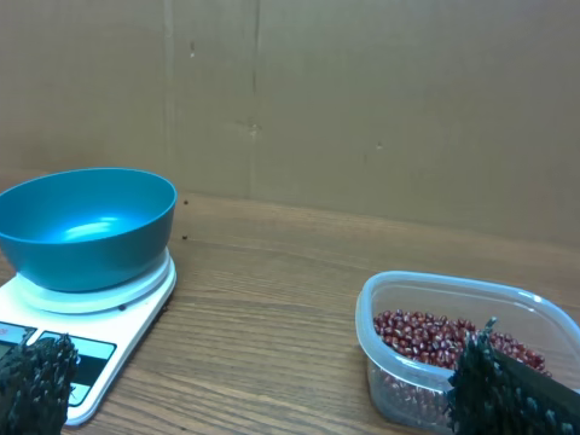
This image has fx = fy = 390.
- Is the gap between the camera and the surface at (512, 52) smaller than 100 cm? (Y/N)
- Y.
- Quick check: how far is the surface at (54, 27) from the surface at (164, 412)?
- The vector from the surface at (54, 27) to the surface at (164, 412) has a length of 60.8 cm.
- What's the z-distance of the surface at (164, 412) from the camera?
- The scene depth at the surface at (164, 412) is 28.0 cm.
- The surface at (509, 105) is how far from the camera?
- The distance between the lens and the surface at (509, 105) is 52.9 cm.
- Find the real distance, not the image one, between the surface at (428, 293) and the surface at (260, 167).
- Straight-line distance, the surface at (428, 293) to the surface at (260, 167): 35.9 cm.
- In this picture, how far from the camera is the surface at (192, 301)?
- The scene depth at the surface at (192, 301) is 39.7 cm.
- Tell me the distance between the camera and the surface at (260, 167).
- The surface at (260, 167) lies at roughly 62.3 cm from the camera.
